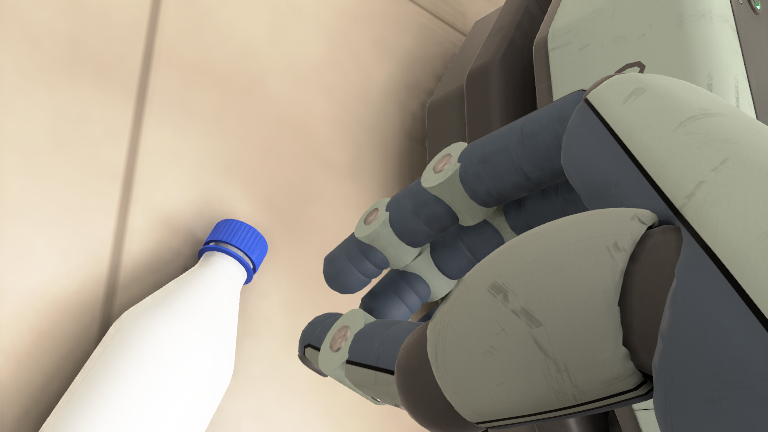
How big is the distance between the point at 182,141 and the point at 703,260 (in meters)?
0.360

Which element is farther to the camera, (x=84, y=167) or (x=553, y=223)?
(x=84, y=167)

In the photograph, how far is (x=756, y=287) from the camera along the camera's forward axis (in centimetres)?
6.4

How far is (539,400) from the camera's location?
87 millimetres

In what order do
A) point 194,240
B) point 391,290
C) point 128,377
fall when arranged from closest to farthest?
point 391,290, point 128,377, point 194,240

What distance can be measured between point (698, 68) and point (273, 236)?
25.9 centimetres

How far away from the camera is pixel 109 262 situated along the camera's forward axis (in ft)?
1.129

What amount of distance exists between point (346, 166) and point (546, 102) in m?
0.148

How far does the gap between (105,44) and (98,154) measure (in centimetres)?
6.7

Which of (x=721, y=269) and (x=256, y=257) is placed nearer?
(x=721, y=269)

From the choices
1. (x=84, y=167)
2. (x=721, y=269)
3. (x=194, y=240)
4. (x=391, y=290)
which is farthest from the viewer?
(x=194, y=240)

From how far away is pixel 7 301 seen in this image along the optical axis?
1.006 ft

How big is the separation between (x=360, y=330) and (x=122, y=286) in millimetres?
256

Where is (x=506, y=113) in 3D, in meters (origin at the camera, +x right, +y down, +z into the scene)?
(0.082, -0.068, 0.447)

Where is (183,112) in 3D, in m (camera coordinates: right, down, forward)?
(-0.119, -0.061, 0.399)

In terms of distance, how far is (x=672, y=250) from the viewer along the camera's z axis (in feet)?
0.252

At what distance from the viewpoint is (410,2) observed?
1.945ft

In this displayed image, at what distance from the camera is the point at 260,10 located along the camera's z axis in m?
0.465

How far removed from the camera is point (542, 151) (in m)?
0.125

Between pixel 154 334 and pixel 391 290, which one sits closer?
pixel 391 290

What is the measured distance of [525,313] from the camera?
0.274 ft

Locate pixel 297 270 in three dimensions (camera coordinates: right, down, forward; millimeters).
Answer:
(-55, 35, 426)

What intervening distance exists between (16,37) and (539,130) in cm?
31.6
